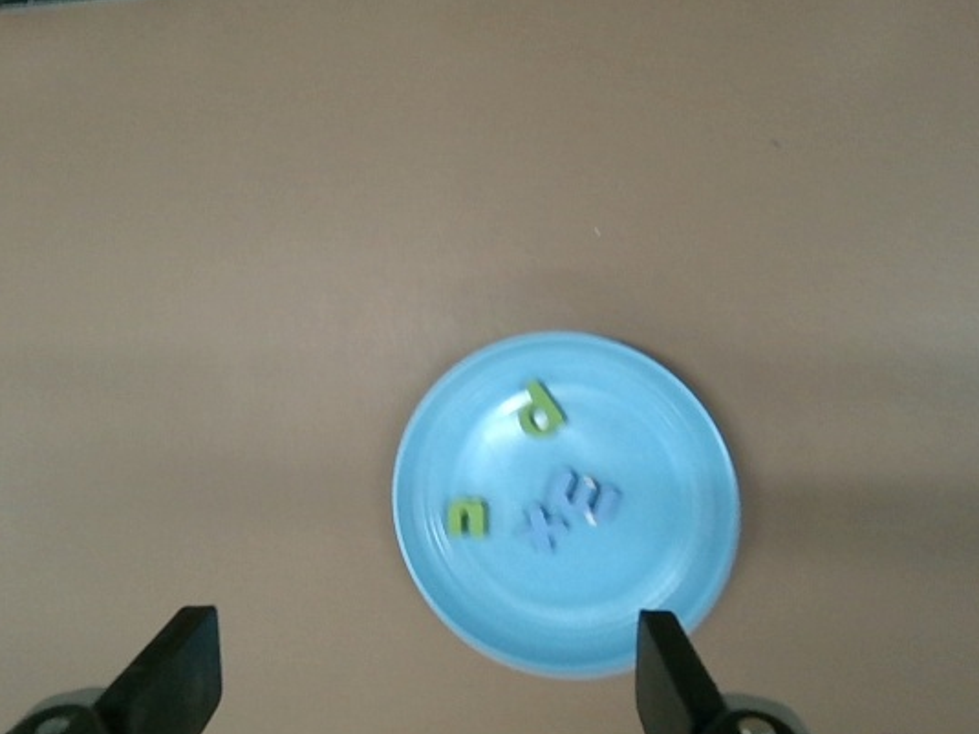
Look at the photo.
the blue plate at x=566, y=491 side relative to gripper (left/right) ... right
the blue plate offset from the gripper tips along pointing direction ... 26 cm
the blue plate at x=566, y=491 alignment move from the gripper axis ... 7 cm to the right; 3 cm down
